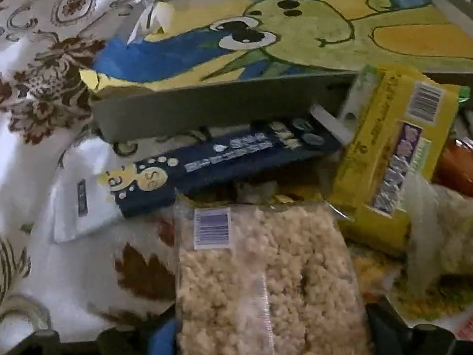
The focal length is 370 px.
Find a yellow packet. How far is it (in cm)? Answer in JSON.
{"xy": [404, 124], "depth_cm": 19.2}
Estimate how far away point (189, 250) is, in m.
0.142
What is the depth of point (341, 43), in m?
0.315
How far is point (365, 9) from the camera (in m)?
0.365
